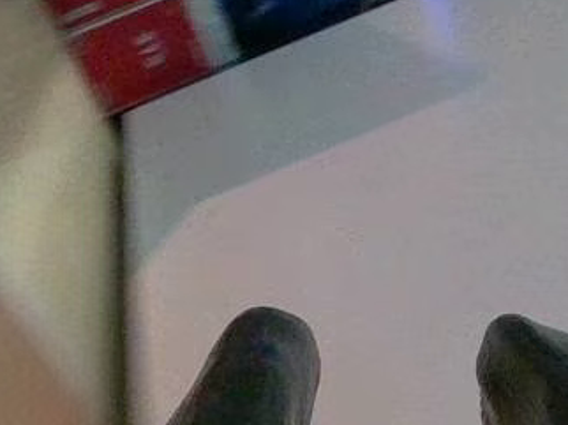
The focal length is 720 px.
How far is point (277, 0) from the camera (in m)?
0.911
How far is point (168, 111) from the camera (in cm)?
76.8
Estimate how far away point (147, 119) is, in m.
0.771
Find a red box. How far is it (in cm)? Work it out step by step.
Position in the image: (142, 53)
Edges: (87, 75), (193, 30)
Size in the image = sqrt((193 - 87)**2 + (75 - 30)**2) = 115 px
True size ~ 13.6 cm
Depth = focal length * true size / size in the image = 720 * 13.6 / 115 = 85.1 cm
